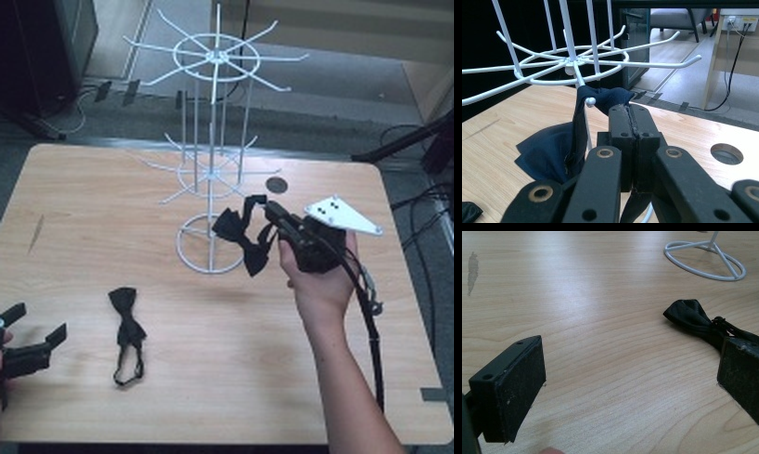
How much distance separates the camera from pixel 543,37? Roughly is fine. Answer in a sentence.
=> The distance between the camera and pixel 543,37 comes out to 1.3 m.
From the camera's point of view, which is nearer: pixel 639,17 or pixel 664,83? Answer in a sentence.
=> Out of pixel 639,17 and pixel 664,83, closest to the camera is pixel 639,17.
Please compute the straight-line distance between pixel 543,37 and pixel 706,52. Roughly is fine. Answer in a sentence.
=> The vector from pixel 543,37 to pixel 706,52 has a length of 2.0 m.
